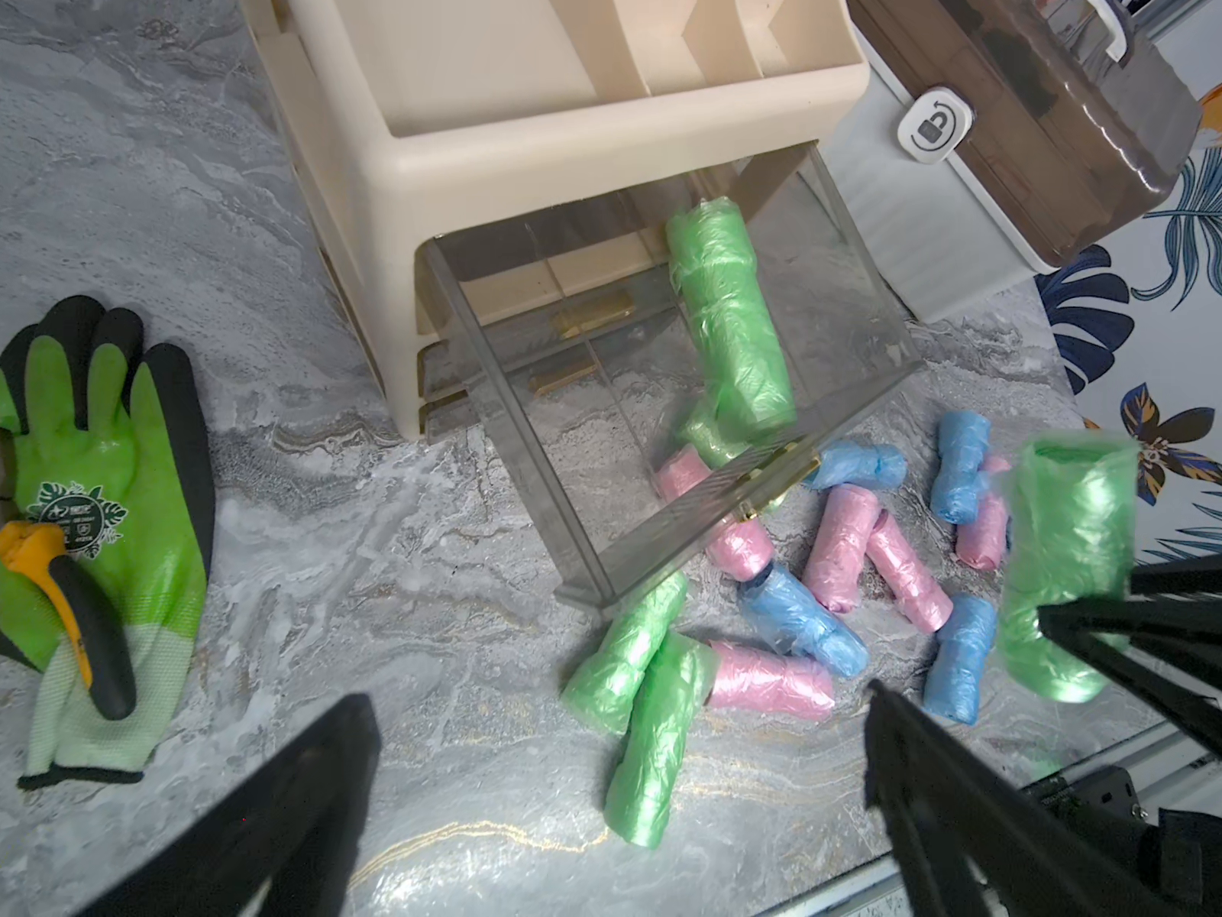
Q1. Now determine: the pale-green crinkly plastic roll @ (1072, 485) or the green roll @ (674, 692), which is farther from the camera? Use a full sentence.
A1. In this photo, of the pale-green crinkly plastic roll @ (1072, 485) and the green roll @ (674, 692), the more distant one is the green roll.

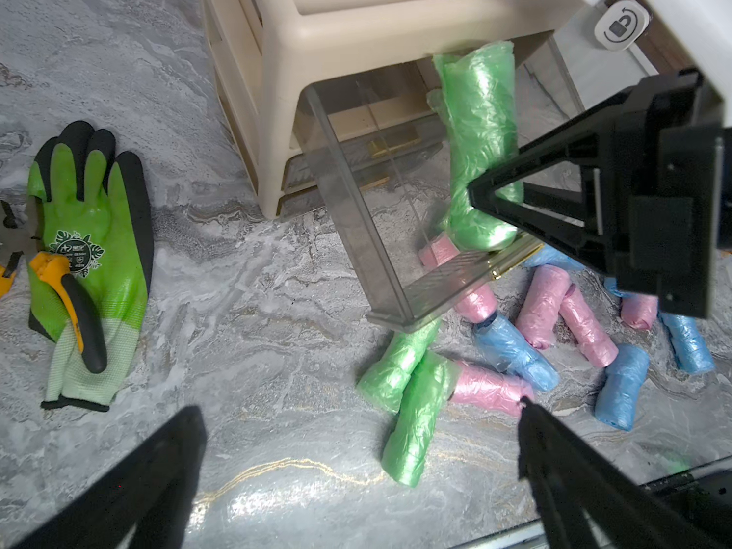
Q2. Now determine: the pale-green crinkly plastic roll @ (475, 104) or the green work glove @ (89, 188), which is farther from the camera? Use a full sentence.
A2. In this photo, of the pale-green crinkly plastic roll @ (475, 104) and the green work glove @ (89, 188), the more distant one is the green work glove.

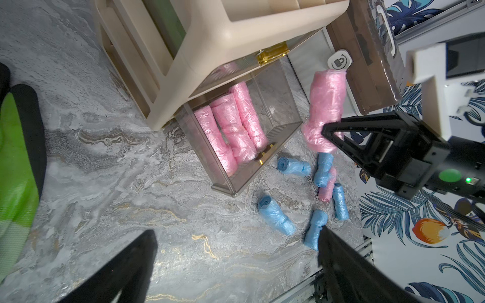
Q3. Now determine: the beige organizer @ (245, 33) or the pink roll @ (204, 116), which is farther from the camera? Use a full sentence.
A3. In this photo, of the beige organizer @ (245, 33) and the pink roll @ (204, 116), the more distant one is the pink roll.

